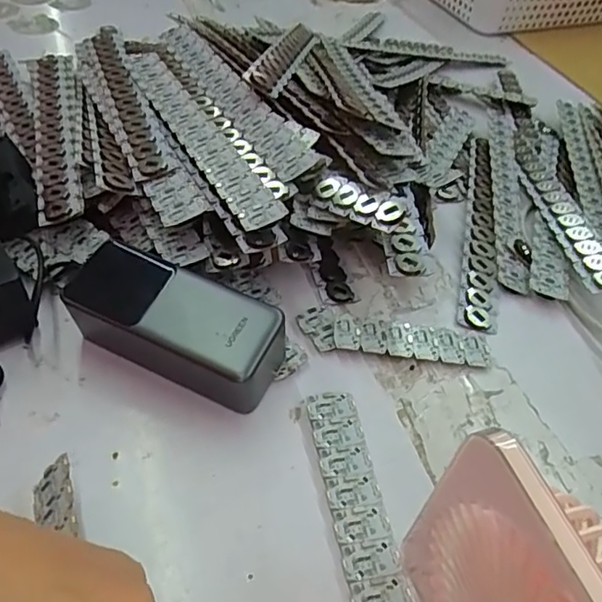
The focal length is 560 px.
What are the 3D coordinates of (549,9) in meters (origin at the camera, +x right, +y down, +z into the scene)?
(0.340, -0.400, 0.773)

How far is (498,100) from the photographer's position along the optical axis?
0.631 meters

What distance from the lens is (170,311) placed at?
327 millimetres

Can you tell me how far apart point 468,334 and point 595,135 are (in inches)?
12.65

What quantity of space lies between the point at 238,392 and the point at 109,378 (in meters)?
0.082

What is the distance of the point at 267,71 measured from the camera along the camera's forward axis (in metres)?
0.441

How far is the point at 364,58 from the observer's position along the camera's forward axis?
0.643 m

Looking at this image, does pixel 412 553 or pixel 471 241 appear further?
pixel 471 241

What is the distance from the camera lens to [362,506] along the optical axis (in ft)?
1.003

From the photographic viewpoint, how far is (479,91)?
63.6cm

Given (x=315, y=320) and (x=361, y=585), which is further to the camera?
(x=315, y=320)

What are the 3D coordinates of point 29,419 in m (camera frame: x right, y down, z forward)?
(-0.159, 0.070, 0.331)

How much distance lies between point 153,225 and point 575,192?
1.190 feet

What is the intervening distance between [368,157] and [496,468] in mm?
273

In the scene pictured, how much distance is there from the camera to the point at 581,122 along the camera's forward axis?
23.28 inches

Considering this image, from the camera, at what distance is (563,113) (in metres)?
0.601

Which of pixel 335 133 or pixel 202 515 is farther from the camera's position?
pixel 335 133

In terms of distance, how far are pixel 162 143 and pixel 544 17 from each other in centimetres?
63.9

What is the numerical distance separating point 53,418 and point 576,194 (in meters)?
0.451

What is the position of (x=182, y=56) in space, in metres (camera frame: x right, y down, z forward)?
(-0.103, -0.212, 0.489)

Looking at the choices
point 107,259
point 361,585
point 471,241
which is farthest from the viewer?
point 471,241

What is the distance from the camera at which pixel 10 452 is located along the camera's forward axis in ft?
1.045

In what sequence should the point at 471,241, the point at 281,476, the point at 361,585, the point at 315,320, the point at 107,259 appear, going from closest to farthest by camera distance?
the point at 361,585
the point at 281,476
the point at 107,259
the point at 315,320
the point at 471,241
